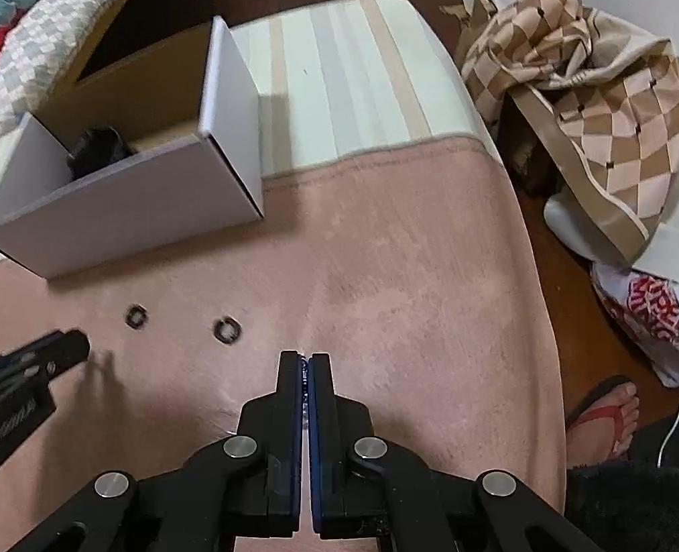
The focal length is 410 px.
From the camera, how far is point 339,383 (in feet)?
0.581

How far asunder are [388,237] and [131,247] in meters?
0.151

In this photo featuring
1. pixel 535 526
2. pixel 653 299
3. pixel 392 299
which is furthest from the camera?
pixel 653 299

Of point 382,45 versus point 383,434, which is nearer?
point 383,434

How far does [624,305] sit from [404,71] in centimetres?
42.8

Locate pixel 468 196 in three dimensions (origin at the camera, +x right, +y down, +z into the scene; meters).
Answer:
(0.067, -0.040, 0.204)

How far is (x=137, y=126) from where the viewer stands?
0.275 meters

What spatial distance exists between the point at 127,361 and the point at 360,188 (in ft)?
0.524

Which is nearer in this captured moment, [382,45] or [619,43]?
[382,45]

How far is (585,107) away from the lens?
0.520 meters

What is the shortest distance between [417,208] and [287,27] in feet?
0.731

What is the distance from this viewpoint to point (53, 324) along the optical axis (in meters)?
0.226

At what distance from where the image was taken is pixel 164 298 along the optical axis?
21.6 centimetres

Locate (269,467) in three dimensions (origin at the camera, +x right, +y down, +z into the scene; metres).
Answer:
(-0.014, 0.039, 0.077)

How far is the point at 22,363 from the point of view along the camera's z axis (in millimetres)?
141

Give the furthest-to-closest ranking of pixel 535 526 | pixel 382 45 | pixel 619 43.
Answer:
pixel 619 43 → pixel 382 45 → pixel 535 526

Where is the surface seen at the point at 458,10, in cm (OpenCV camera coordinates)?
(25.5, -53.2, 69.0)

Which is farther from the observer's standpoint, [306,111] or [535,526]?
[306,111]

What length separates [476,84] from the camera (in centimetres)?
54.2

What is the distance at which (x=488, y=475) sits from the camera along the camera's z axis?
0.232 ft

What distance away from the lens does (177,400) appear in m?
0.188

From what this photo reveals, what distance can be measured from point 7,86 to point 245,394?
2.220 feet

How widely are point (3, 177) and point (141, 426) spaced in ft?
0.639
